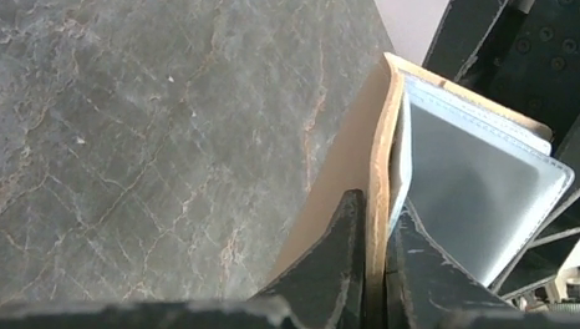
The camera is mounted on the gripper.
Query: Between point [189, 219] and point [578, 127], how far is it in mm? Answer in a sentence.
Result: The real-world distance between point [578, 127] and point [189, 219] is approximately 205 mm.
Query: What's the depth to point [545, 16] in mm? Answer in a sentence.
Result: Relative to the camera, point [545, 16] sits at a depth of 187 mm.
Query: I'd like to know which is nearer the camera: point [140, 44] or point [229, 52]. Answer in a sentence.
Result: Between point [229, 52] and point [140, 44], the nearer to the camera turns out to be point [140, 44].
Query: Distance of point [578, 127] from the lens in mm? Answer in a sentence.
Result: The photo places point [578, 127] at a depth of 166 mm.
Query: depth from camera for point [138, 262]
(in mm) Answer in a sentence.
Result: Looking through the camera, point [138, 262] is about 269 mm away.
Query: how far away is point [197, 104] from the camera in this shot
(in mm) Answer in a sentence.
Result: In this image, the depth of point [197, 104] is roughly 326 mm.
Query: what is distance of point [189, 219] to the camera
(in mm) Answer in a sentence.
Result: Point [189, 219] lies at roughly 302 mm from the camera.
